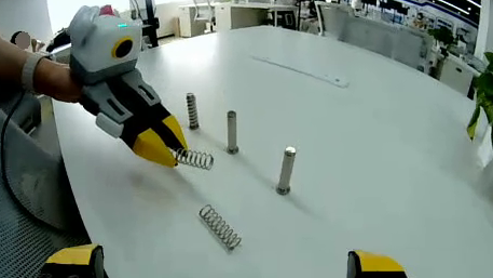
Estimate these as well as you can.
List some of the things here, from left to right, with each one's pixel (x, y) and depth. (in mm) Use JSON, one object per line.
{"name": "wristwatch", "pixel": [28, 69], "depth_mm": 203}
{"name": "white office desk", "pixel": [190, 27], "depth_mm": 4232}
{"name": "metal pin", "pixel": [191, 102], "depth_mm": 338}
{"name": "white office desk", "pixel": [229, 16], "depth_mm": 3447}
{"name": "metal pin", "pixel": [232, 124], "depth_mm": 289}
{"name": "metal pin", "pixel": [283, 187], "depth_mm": 250}

